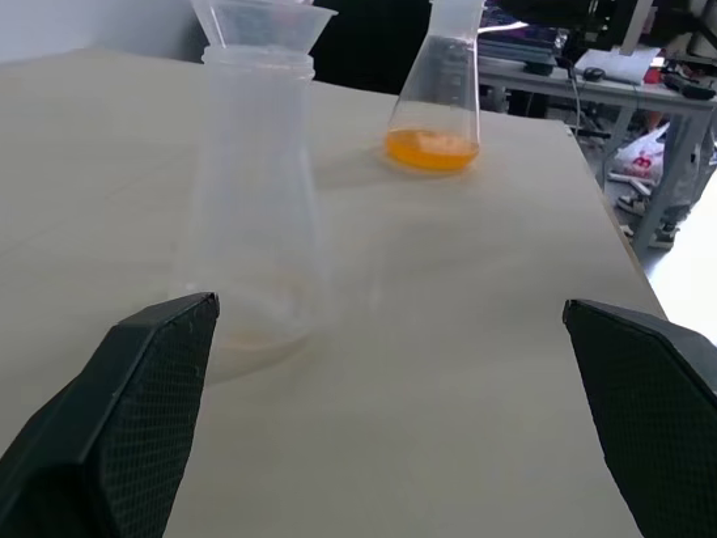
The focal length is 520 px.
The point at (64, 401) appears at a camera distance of 6.2 cm.
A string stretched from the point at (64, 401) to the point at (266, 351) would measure 17.9 cm.
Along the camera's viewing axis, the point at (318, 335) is 25.4 cm out.
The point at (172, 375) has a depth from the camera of 7.6 cm.
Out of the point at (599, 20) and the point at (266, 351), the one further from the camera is the point at (599, 20).
